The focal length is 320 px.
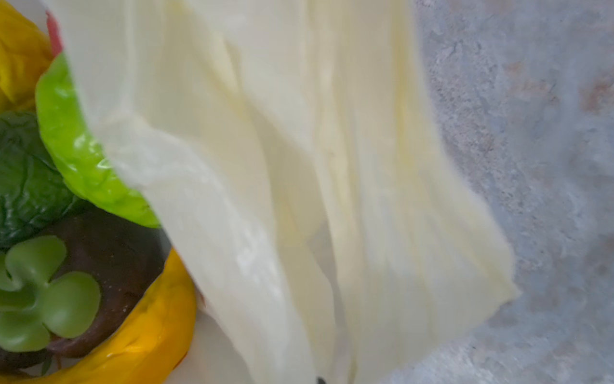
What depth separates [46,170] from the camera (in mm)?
133

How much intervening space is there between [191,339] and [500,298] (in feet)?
0.460

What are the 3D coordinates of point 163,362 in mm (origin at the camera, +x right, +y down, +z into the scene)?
(-61, 67, 134)

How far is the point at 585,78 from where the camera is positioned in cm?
14.3

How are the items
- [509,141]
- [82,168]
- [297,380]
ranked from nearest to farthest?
[297,380]
[82,168]
[509,141]

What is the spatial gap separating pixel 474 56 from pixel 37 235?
0.667 ft

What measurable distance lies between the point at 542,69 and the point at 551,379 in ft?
0.416

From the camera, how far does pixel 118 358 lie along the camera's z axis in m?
0.128

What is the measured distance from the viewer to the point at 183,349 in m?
0.140

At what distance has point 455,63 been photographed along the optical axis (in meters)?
0.154

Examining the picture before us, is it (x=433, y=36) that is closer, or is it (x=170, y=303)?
(x=170, y=303)

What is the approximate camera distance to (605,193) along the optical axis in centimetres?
13.7

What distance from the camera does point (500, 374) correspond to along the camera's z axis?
13.8cm

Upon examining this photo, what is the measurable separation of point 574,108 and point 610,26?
35mm

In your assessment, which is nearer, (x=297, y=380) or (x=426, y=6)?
(x=297, y=380)

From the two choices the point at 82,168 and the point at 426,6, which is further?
the point at 426,6

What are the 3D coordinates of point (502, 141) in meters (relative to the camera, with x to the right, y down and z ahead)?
(0.088, -0.021, 0.147)

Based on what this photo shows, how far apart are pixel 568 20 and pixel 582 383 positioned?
0.481 feet

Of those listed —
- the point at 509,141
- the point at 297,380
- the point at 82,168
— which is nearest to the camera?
the point at 297,380

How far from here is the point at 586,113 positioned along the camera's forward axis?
14.1 cm

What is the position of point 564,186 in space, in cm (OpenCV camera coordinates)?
(11.2, -0.2, 14.0)

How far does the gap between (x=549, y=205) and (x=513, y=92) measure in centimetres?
5.0

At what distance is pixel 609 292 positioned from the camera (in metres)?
0.133
